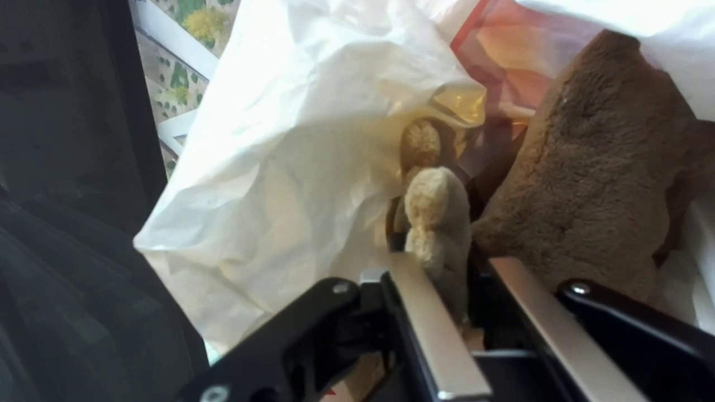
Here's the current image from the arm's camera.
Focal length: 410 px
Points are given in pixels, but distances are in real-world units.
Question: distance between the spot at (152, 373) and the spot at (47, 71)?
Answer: approximately 83.0cm

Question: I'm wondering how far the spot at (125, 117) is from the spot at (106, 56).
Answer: approximately 12.8cm

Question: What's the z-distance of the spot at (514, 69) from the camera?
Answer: approximately 20.3cm

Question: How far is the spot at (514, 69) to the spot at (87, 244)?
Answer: approximately 102.2cm

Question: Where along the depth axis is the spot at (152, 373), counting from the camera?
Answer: approximately 116.4cm

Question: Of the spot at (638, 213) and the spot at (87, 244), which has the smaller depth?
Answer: the spot at (638, 213)

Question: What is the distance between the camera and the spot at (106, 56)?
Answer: approximately 83.2cm

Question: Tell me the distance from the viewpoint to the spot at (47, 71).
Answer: approximately 77.7cm

